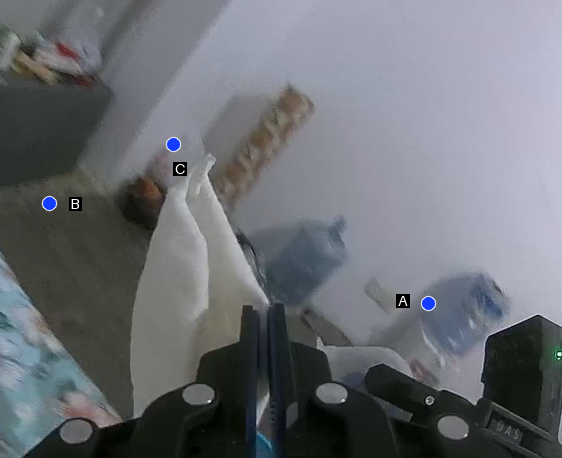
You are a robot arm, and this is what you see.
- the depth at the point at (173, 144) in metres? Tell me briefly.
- Somewhere near 1.75 meters.
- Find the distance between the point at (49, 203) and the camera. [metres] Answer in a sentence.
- The point at (49, 203) sits about 1.23 meters away.
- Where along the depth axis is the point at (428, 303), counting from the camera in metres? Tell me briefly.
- Looks like 1.87 meters.
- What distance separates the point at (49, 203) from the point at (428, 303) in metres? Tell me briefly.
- Somewhere around 1.77 meters.
